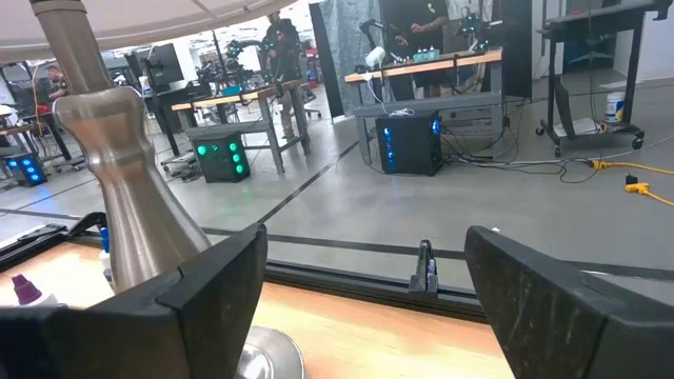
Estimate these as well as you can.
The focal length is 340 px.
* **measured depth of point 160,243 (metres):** 0.18
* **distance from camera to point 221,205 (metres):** 2.46
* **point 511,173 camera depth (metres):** 2.14
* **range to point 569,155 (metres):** 2.23
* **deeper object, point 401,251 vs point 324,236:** point 324,236
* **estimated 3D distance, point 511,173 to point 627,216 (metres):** 0.71
